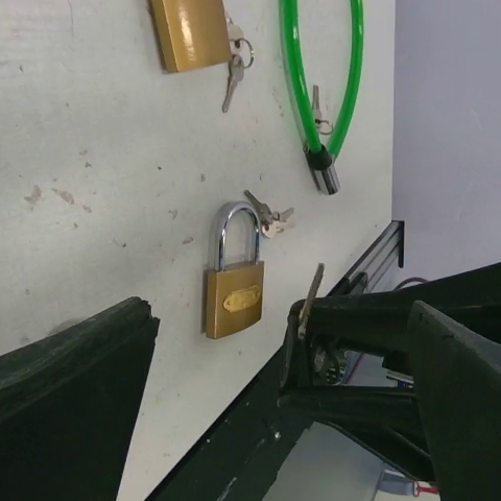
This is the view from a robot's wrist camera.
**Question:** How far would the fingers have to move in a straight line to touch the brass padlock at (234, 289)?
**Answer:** The distance from the fingertips to the brass padlock at (234, 289) is 0.197 m.

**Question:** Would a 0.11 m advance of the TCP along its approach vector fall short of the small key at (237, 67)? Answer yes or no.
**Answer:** Yes.

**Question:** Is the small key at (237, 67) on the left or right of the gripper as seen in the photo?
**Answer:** To grasp the small key at (237, 67), the jaws have to slide left.

